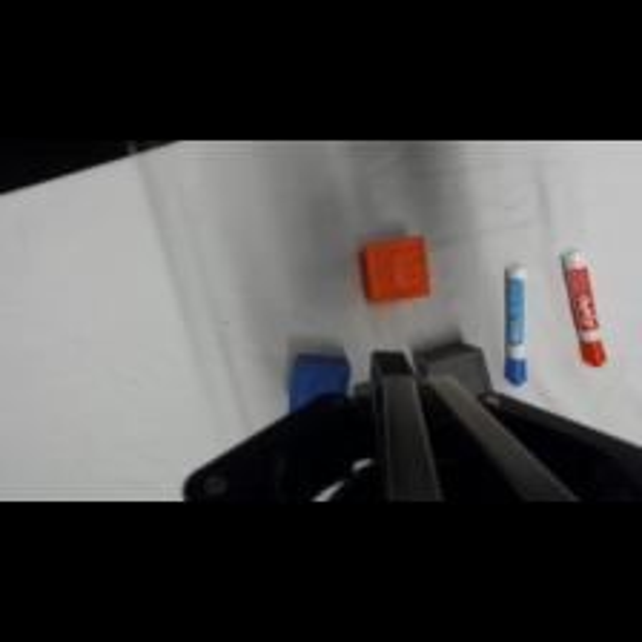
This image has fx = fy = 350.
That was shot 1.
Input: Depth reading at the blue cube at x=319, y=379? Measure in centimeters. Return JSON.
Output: {"answer_cm": 32.7}
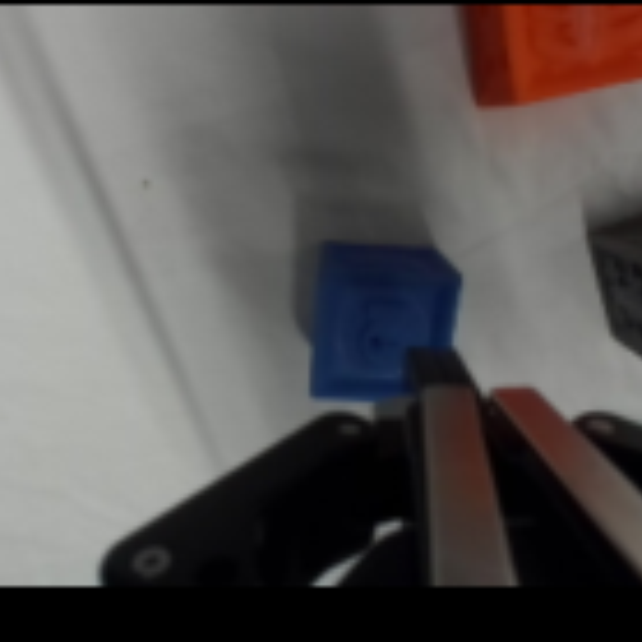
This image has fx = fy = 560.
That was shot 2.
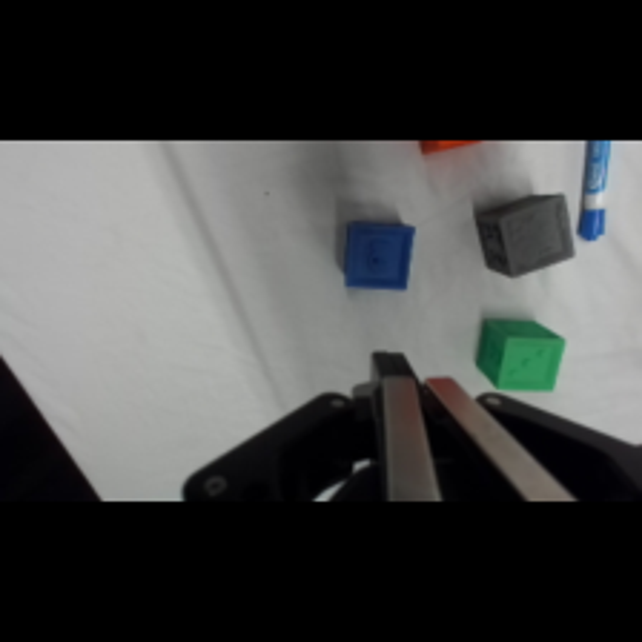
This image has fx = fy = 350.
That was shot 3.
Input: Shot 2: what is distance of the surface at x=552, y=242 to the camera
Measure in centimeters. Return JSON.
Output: {"answer_cm": 25.6}
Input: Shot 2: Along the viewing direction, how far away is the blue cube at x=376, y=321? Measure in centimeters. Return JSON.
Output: {"answer_cm": 21.7}
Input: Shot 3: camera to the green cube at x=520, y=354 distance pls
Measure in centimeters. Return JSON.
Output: {"answer_cm": 33.0}
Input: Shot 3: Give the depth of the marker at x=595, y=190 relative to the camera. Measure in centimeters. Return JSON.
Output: {"answer_cm": 31.9}
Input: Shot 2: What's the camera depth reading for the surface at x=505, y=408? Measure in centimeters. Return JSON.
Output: {"answer_cm": 11.1}
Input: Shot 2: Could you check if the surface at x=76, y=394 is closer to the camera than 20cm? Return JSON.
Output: {"answer": false}
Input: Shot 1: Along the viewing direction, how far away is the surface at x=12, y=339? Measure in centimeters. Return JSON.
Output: {"answer_cm": 37.3}
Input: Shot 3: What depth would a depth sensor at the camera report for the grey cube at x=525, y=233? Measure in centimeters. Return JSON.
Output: {"answer_cm": 29.6}
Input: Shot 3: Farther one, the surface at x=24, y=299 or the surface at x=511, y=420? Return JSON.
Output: {"answer": "surface at x=24, y=299"}
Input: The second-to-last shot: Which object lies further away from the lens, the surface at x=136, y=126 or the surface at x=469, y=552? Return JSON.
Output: {"answer": "surface at x=136, y=126"}
